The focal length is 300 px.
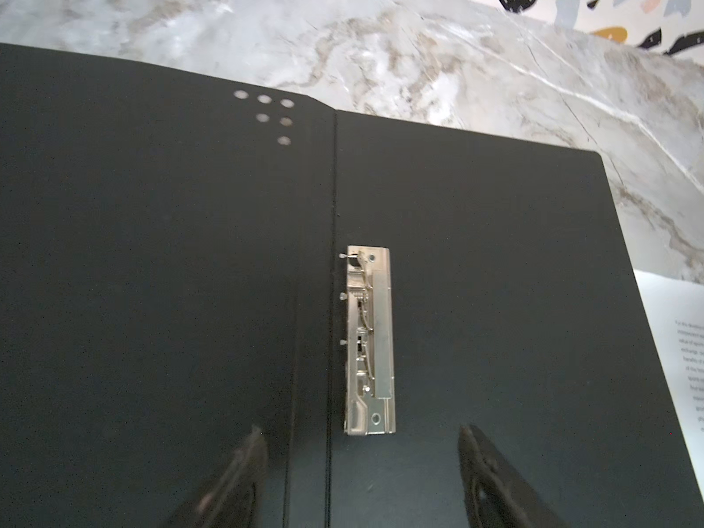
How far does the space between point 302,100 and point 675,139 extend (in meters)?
0.376

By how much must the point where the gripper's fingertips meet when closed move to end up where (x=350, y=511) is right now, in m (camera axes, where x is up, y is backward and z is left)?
(-0.056, -0.045, 0.003)

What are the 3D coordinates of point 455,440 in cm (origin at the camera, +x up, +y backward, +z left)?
(-9.1, -15.6, -5.7)

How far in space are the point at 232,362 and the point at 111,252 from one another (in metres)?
0.084

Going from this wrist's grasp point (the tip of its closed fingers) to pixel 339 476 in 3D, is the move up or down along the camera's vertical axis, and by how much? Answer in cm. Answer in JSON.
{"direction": "down", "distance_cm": 4.2}

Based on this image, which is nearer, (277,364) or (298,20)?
(277,364)

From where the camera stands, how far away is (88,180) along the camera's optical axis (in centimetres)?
17.1

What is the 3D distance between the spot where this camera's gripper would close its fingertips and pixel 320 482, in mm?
66

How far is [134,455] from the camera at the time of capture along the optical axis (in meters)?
0.130

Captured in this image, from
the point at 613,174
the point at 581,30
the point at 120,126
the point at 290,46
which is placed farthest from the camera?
the point at 581,30

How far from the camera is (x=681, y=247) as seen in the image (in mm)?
245

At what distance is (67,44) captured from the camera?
0.203 metres

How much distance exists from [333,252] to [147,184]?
0.113m

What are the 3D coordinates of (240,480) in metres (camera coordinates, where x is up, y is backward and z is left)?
(-0.048, -0.068, 0.026)

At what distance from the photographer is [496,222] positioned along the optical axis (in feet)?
0.701

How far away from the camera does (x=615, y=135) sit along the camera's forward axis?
0.920ft

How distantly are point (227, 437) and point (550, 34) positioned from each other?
1.465 ft

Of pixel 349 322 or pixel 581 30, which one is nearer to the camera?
pixel 349 322

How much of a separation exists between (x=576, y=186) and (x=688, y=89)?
255mm

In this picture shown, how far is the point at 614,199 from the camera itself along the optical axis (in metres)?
0.250

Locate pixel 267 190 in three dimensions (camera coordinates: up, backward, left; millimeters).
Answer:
(42, -189, 53)

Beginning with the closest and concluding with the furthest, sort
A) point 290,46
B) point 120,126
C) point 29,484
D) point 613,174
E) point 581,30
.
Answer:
point 29,484
point 120,126
point 290,46
point 613,174
point 581,30

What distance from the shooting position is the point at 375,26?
26.7 centimetres

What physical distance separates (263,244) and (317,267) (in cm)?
3.3

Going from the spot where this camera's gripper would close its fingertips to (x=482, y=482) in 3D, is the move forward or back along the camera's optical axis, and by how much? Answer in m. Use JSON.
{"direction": "back", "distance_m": 0.021}

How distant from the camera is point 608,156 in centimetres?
26.8
